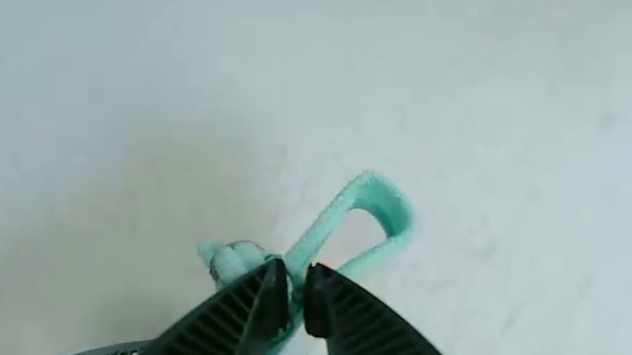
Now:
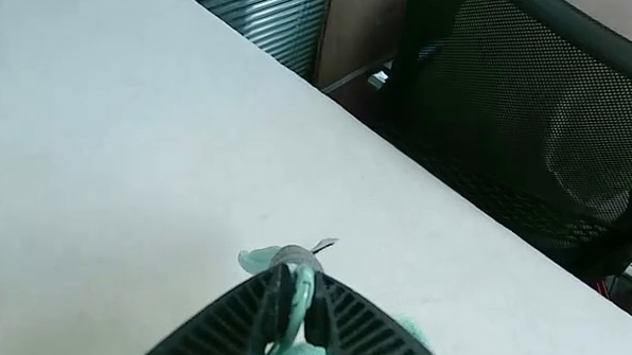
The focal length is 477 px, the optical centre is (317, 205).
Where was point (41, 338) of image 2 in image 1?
[161, 300]
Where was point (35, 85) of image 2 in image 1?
[74, 105]
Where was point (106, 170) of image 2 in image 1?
[156, 156]
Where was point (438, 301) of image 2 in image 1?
[471, 174]
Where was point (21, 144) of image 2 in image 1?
[85, 159]
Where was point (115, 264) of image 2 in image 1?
[191, 230]
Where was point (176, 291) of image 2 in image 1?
[245, 236]
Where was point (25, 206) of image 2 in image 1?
[109, 206]
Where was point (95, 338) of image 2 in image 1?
[199, 289]
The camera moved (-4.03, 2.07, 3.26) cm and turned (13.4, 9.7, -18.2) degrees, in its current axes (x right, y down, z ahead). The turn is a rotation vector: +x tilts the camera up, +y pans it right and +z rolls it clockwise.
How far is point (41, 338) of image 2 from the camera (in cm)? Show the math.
Match in image 1: (161, 300)
Lens distortion: small
Corrected for the turn = (161, 300) rotated by (-13.4, -9.7, 18.2) degrees = (6, 357)
Disparity in x = 6 − 41 = -35 px
Pixels from centre = 6 − 317 = -311 px
Depth = (focal length × move right − pixels from centre × move ahead) / disparity = (477 × (-4.03) − (-311) × 3.26) / (-35) = (-1922.31 − (-1013.86)) / (-35) = -908.45 / (-35) = 26.0 cm
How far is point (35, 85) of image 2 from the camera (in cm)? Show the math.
Match in image 1: (74, 105)
Lens distortion: small
Corrected for the turn = (74, 105) rotated by (-13.4, -9.7, 18.2) degrees = (6, 124)
Disparity in y = 124 − 85 = 39 px
Pixels from centre = 124 − 205 = -81 px
Depth = (focal length × move down − pixels from centre × move ahead) / disparity = (477 × 2.07 − (-81) × 3.26) / 39 = (987.39 − (-264.06)) / 39 = 1251.45 / 39 = 32.1 cm
